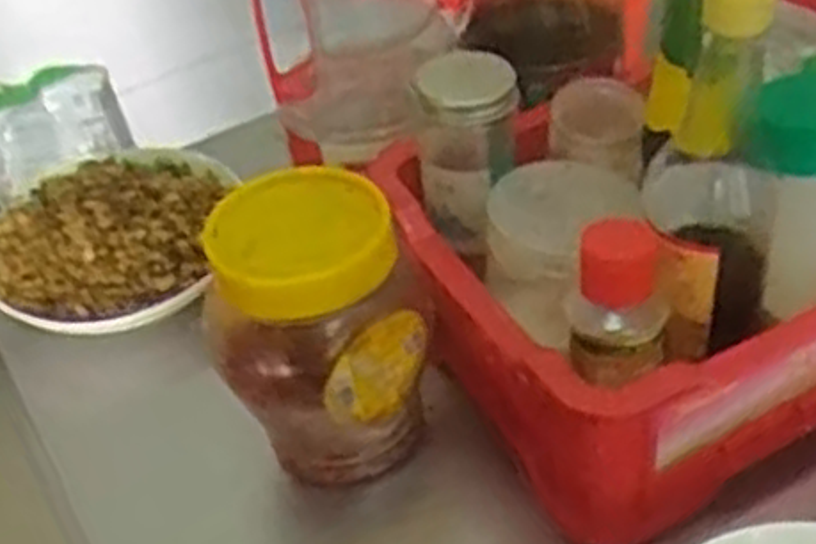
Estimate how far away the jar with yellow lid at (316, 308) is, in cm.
63.5
